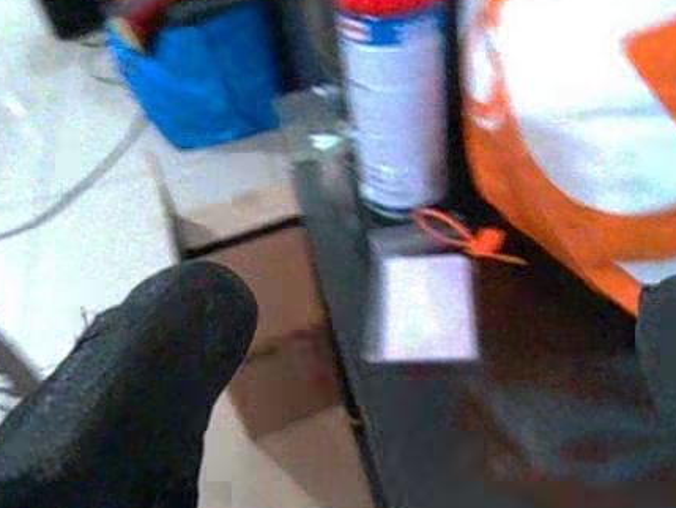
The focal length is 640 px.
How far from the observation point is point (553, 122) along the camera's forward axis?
0.897 ft

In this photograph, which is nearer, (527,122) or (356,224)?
(527,122)

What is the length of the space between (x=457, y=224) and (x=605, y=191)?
0.453 ft

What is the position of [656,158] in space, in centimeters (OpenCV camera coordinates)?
(13.2, -4.0, 25.6)

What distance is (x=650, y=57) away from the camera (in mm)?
237

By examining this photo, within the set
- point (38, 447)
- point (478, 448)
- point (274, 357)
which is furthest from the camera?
point (274, 357)

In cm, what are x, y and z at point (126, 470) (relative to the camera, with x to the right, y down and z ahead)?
(-2.2, 2.2, 6.8)

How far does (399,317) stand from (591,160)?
161 millimetres

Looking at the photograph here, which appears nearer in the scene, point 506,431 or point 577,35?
point 577,35

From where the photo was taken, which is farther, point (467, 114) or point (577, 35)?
point (467, 114)

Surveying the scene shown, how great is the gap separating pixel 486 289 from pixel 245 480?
0.617 m

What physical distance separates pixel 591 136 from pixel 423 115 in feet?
0.386

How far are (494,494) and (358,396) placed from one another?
0.093 meters

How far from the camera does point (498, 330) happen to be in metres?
0.369

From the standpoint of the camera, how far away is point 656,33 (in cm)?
23.2

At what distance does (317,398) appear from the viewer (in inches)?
35.13

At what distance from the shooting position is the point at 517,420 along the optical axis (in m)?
0.331

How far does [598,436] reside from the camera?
1.035 ft

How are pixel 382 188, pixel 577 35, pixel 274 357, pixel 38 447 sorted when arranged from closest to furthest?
1. pixel 38 447
2. pixel 577 35
3. pixel 382 188
4. pixel 274 357

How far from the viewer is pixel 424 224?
1.345 feet

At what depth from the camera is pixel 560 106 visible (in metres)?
0.268

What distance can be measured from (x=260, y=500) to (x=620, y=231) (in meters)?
0.716

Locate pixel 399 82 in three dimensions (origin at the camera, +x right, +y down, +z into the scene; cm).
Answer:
(3.4, -9.3, 34.8)
